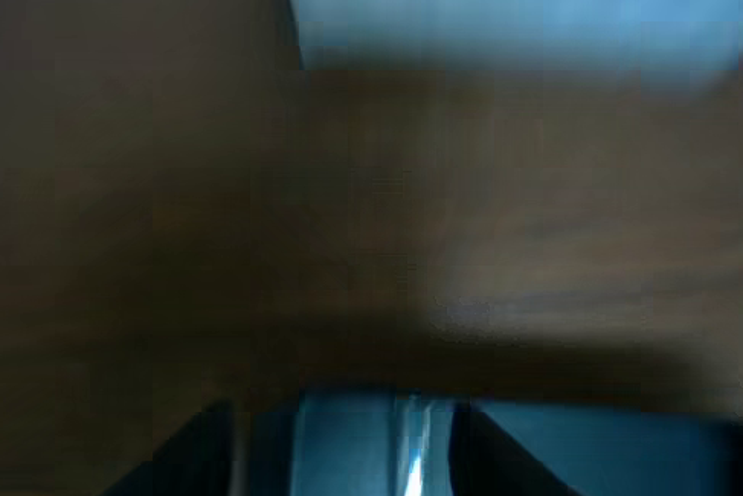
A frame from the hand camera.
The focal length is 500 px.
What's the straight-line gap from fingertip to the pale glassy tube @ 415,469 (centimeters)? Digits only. 13.0
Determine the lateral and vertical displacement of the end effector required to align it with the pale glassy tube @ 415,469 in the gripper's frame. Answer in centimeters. right by 3.0; down by 10.1
